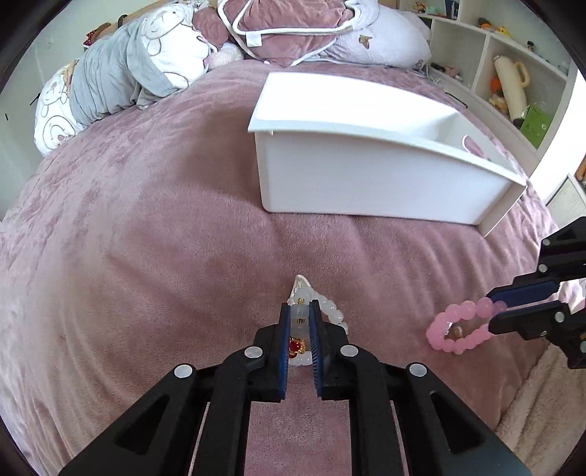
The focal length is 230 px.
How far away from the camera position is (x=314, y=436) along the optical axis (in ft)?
0.39

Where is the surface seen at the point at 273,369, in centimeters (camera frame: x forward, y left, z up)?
(7.4, 0.8, -4.3)

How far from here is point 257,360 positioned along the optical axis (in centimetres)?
7.5

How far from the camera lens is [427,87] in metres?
0.52

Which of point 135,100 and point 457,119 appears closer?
point 457,119

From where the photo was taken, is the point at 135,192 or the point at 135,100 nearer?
the point at 135,192

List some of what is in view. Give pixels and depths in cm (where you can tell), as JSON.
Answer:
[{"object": "pink bead bracelet", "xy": [459, 325]}, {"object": "white bin", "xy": [366, 183], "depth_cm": 18.0}, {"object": "pink plush bed", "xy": [146, 256], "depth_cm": 15.4}]

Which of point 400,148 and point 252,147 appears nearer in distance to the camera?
point 400,148

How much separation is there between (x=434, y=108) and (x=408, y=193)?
194mm

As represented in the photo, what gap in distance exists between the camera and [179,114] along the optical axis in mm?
294

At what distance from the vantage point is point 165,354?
0.394 feet

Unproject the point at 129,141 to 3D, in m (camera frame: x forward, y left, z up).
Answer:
(0.298, 0.311, 0.210)

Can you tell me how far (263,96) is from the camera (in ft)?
0.53

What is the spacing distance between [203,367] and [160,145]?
0.924 feet

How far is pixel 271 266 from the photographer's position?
0.18 m

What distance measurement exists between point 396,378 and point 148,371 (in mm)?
142

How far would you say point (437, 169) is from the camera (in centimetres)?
15.5

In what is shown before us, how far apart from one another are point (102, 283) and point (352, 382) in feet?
0.63
